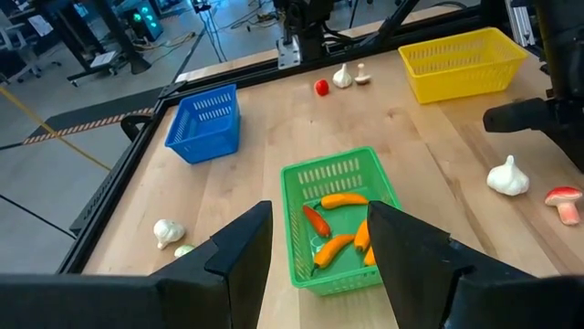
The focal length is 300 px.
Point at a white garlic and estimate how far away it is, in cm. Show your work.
Position in the image: (507, 181)
Edge pixels: (497, 167), (517, 194)
Apparent size = √((517 - 497)² + (194 - 167)²) = 34 px
Real size ≈ 3.3 cm
Distance from the camera = focal length × real size / apparent size = 300 × 3.3 / 34 = 29.1 cm
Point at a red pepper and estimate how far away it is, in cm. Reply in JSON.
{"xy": [321, 227], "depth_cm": 33.8}
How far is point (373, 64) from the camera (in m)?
0.60
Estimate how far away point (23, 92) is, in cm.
429.1
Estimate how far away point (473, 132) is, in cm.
40.0
